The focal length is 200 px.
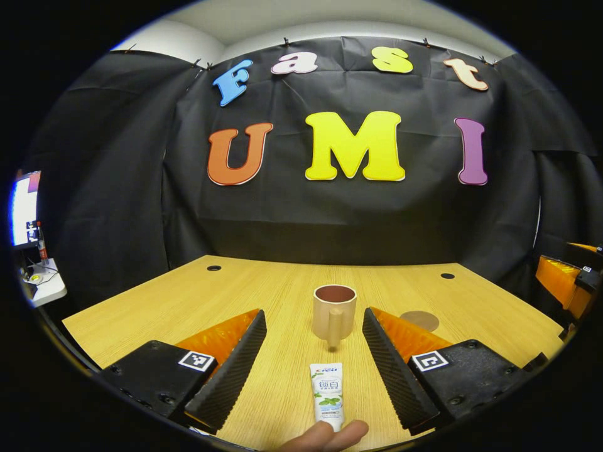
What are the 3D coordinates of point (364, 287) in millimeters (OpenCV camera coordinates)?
(162, 183, 481)

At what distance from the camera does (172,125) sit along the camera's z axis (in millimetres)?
697

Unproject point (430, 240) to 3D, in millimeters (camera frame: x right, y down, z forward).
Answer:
(443, 54, 589)

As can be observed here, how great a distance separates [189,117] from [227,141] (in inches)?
11.92

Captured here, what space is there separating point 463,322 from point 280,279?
48.9 cm

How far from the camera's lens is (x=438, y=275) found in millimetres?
501

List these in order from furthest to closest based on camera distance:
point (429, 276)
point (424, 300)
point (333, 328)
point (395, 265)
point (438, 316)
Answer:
1. point (395, 265)
2. point (429, 276)
3. point (424, 300)
4. point (438, 316)
5. point (333, 328)

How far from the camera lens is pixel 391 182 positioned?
1.934 ft

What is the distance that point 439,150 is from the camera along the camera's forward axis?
51.7 cm

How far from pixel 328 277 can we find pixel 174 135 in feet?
3.119

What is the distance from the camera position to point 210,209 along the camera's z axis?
743 mm

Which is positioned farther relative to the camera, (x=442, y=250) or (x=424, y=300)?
(x=442, y=250)

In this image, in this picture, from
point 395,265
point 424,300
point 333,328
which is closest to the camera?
point 333,328

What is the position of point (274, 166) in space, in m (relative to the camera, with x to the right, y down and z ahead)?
(-0.103, -0.248, 0.701)

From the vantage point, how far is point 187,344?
0.258 ft

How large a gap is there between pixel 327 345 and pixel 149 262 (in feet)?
2.604

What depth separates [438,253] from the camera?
1.945 ft

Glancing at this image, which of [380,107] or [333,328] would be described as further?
[380,107]

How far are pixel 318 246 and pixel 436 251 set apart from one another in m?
0.430

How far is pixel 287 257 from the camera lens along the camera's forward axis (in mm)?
712

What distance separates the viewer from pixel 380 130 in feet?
1.894

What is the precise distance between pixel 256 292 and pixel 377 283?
322 millimetres

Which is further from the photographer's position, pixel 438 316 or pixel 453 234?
pixel 453 234
